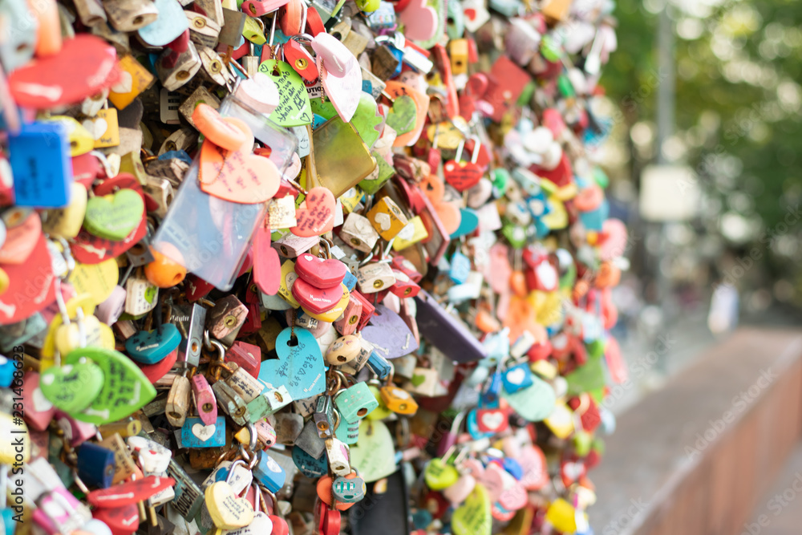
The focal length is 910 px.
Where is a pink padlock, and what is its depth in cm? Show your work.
Location: (36, 403)
Edges: (28, 371), (42, 430)
Size in the image = sqrt((42 - 28)^2 + (430 - 371)^2) = 61 px
True size: about 4.5 cm
Distance from the camera = focal length * true size / size in the image = 910 * 4.5 / 61 = 67.1 cm
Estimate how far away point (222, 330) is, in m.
0.825
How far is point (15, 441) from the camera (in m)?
0.667
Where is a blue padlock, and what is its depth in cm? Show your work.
Location: (41, 165)
Edges: (38, 123), (43, 207)
Size in the image = sqrt((43 - 38)^2 + (207 - 123)^2) = 84 px
True size: about 5.9 cm
Distance from the camera = focal length * true size / size in the image = 910 * 5.9 / 84 = 63.9 cm
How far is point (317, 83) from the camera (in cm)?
90.1
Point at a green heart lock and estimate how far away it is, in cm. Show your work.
Location: (115, 386)
Edges: (93, 347), (129, 415)
Size in the image = sqrt((129 - 93)^2 + (415 - 347)^2) = 77 px
True size: about 5.6 cm
Distance from the camera = focal length * true size / size in the image = 910 * 5.6 / 77 = 66.2 cm
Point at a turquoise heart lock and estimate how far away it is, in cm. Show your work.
Location: (153, 344)
Edges: (128, 353), (180, 334)
Size in the image = sqrt((180 - 128)^2 + (353 - 334)^2) = 55 px
True size: about 4.7 cm
Distance from the camera = focal length * true size / size in the image = 910 * 4.7 / 55 = 77.8 cm
